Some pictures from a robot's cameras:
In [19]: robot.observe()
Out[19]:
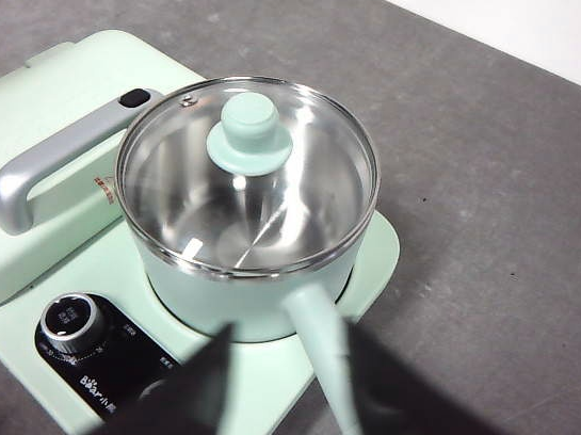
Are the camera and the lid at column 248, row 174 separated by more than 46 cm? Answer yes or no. No
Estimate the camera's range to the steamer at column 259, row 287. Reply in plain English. I'd estimate 25.5 cm.
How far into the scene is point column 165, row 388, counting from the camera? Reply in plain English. It's roughly 8.8 cm from the lens.
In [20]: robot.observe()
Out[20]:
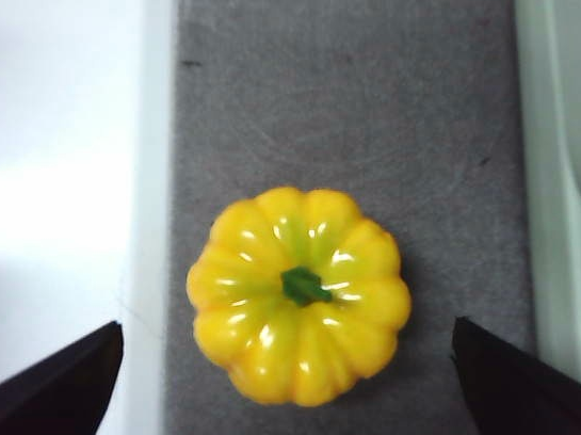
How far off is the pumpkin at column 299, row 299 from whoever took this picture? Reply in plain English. Around 15.9 cm.
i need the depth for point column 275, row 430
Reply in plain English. About 20.4 cm.
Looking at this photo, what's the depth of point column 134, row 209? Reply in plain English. That's 21.7 cm.
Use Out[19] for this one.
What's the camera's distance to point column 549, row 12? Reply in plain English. 57.9 cm.
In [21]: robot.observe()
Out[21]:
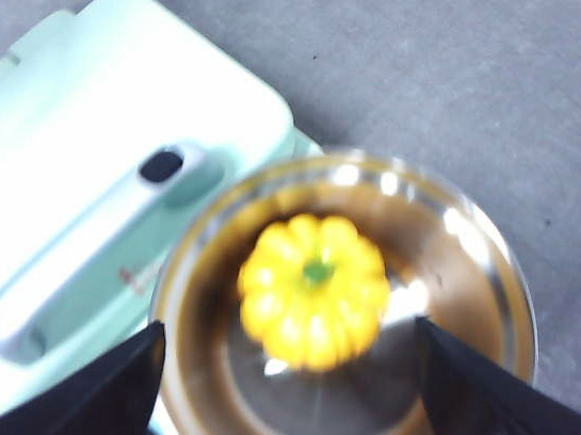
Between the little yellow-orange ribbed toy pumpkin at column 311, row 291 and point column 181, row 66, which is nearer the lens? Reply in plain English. The little yellow-orange ribbed toy pumpkin at column 311, row 291 sits closer.
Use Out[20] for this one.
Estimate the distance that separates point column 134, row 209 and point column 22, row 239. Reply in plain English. I'd say 5.1 cm.
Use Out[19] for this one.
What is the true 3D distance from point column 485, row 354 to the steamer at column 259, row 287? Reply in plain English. I'd say 22.3 cm.
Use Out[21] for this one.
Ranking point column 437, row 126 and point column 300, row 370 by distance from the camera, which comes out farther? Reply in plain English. Point column 437, row 126 is further away.
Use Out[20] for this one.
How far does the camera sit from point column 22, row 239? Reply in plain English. 21.4 cm.
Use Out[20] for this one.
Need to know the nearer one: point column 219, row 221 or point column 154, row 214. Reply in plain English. That would be point column 219, row 221.
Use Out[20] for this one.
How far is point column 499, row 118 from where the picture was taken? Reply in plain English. Roughly 22.5 cm.
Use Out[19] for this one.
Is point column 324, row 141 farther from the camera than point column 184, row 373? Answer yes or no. Yes
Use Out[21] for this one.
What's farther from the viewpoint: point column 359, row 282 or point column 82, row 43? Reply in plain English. Probably point column 82, row 43.
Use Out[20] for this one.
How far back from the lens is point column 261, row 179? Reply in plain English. That's 21.9 cm.
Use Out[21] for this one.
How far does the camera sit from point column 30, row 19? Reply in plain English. 41.9 cm, roughly.
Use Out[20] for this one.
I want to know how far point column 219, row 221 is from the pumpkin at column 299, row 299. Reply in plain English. That's roughly 4.0 cm.
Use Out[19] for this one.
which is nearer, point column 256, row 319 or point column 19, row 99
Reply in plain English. Point column 256, row 319, by the look of it.
